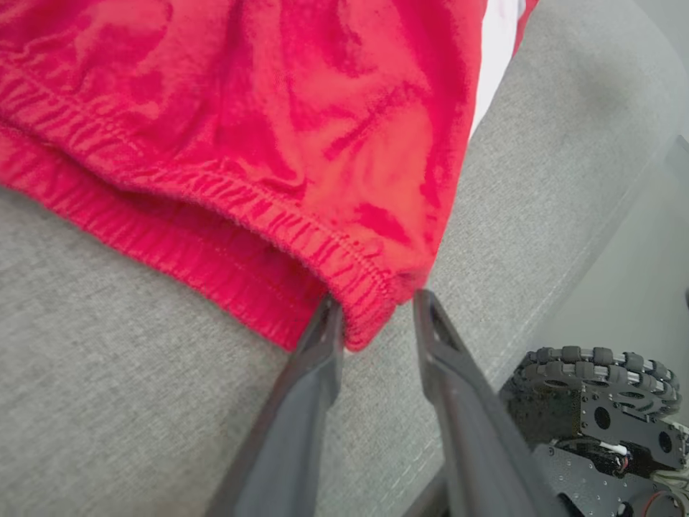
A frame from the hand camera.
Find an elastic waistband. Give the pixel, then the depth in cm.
(359, 279), 10.1 centimeters

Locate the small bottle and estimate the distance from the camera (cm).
This photo doesn't show any small bottle.

